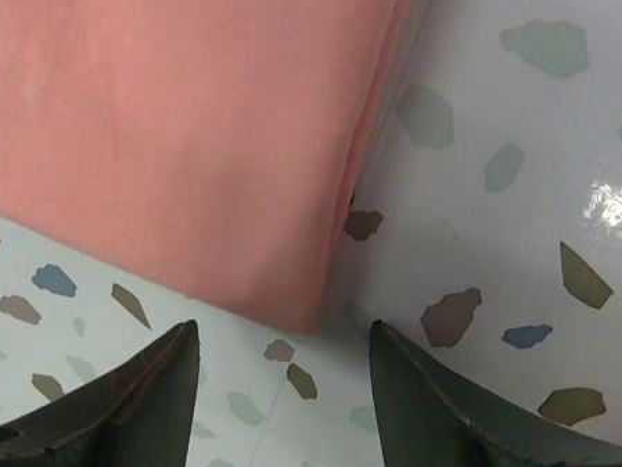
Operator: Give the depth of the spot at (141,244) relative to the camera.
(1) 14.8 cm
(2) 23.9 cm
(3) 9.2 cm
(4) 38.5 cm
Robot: (1) 14.8 cm
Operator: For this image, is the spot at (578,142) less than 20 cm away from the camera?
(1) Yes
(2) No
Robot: (1) Yes
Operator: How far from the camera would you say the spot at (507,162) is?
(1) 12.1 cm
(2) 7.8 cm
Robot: (1) 12.1 cm
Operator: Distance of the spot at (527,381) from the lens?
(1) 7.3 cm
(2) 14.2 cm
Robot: (2) 14.2 cm
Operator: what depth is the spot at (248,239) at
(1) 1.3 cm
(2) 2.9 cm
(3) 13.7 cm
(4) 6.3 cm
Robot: (3) 13.7 cm
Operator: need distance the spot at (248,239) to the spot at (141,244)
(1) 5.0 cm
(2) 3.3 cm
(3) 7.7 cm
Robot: (2) 3.3 cm
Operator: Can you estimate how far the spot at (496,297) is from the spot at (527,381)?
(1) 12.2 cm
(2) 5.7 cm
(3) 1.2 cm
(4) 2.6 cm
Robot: (4) 2.6 cm
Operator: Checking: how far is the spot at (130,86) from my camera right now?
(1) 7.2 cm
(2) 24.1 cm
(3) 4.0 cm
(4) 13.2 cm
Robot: (4) 13.2 cm
